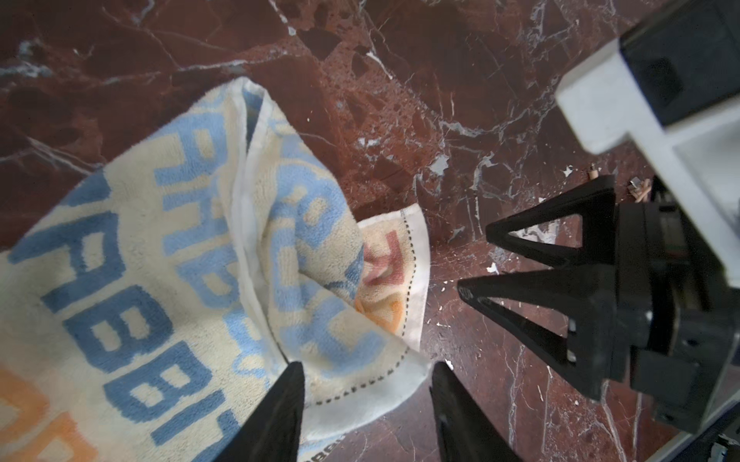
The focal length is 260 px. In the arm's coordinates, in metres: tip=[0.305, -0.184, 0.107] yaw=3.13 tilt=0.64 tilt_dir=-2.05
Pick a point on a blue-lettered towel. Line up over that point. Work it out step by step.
Blue-lettered towel: at (188, 272)
Where the gripper would land: (349, 357)
Error right in the picture ≈ -0.077 m
Error up in the picture ≈ 0.035 m
Picture right, in the arm's axes = (cos(yaw), sin(yaw)) = (cos(3.13), sin(3.13)) = (-1.000, 0.012)
Picture up, in the arm's axes = (-sin(yaw), cos(yaw)) = (-0.012, -1.000)
Move = error right × picture right + error up × picture up = -0.077 × (-1.000, 0.012) + 0.035 × (-0.012, -1.000) = (0.077, -0.036) m
Target = tip + move = (0.305, -0.184) + (0.077, -0.036) = (0.382, -0.220) m
Distance to move = √(0.077² + (-0.036)²) = 0.085 m
Lined up before the move (within 0.02 m)? 0.085 ≥ 0.02, so no
